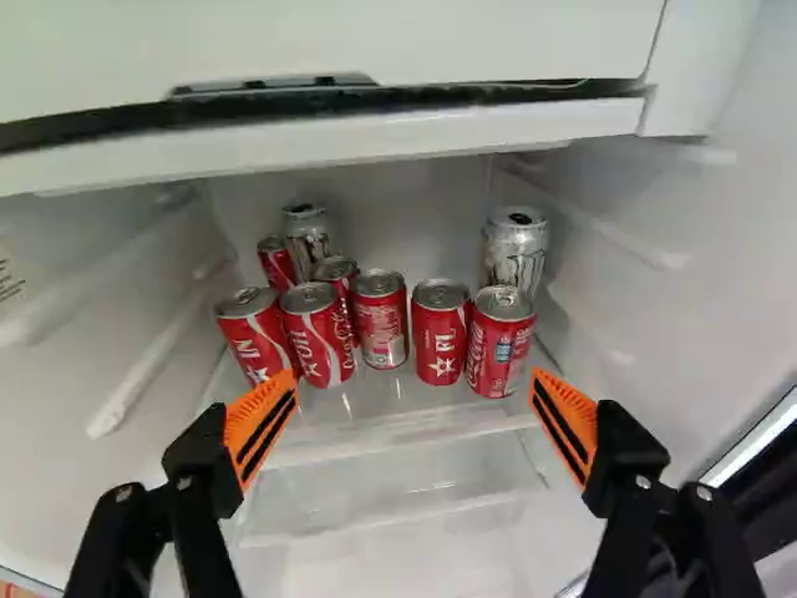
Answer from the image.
Question: Would it be false to say the red can at pixel <316, 324> is to the left of the pale can at pixel <438, 305> from the camera's view?
A: no B: yes
Answer: A

Question: If x runs from the photo's left edge rightward, is the pale can at pixel <438, 305>'s x minus the red can at pixel <316, 324>'s x negative?
A: no B: yes
Answer: A

Question: If you cropped rows off the bottom of the photo one at a time, which of the silver can at pixel <516, 229> or the red can at pixel <316, 324> would disappear first?
A: the silver can B: the red can
Answer: B

